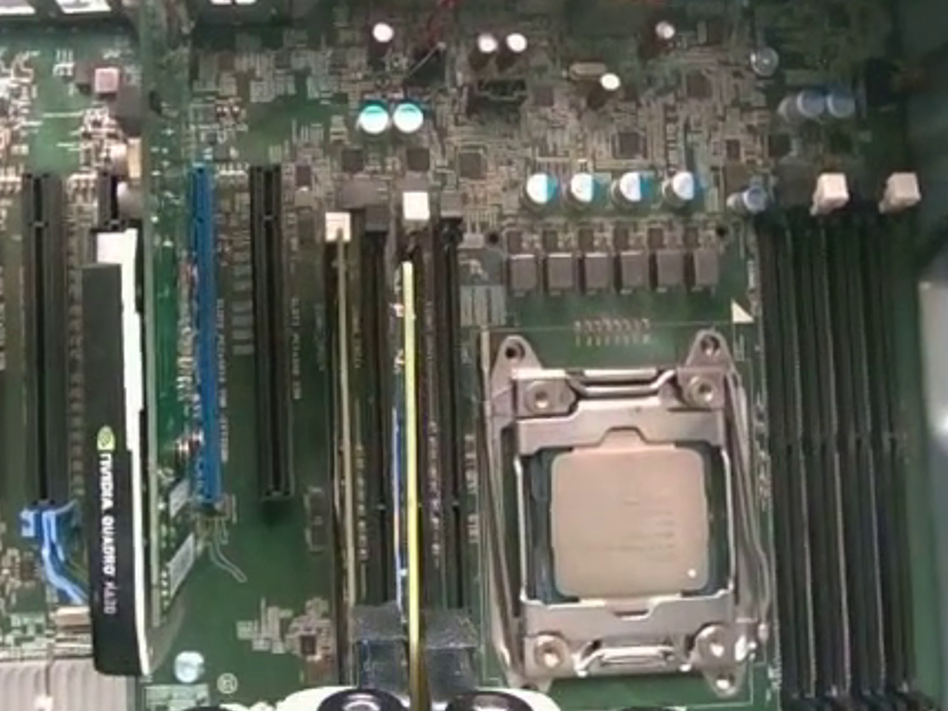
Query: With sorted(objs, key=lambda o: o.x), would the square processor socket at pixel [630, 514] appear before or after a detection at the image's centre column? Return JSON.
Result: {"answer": "after"}
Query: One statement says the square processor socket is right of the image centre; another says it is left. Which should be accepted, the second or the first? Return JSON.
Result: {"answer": "the first"}
